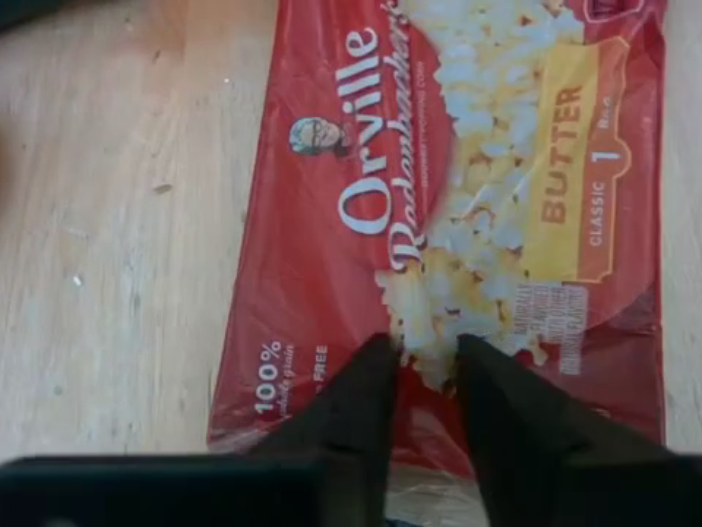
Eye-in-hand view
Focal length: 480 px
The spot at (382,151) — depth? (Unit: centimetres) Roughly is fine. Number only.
10
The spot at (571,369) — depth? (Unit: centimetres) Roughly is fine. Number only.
9
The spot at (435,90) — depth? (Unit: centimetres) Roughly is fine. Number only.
10
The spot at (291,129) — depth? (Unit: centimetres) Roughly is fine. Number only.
11
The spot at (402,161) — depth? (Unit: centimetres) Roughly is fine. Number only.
10
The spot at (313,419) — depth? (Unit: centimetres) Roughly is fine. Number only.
7
